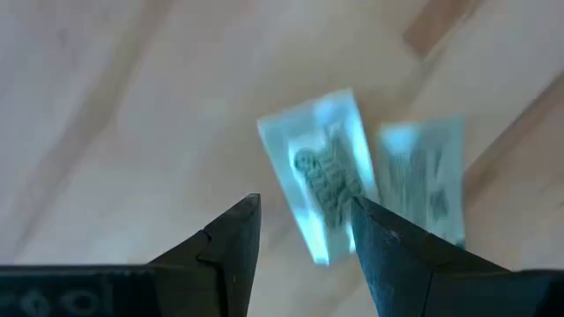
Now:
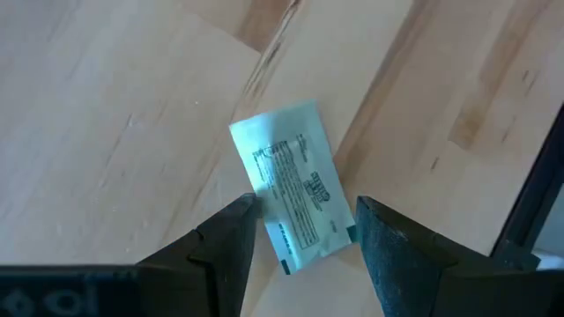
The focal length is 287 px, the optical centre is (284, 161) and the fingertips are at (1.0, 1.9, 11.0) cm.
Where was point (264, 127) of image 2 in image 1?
[409, 137]
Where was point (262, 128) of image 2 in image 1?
[407, 138]
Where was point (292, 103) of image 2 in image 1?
[438, 119]
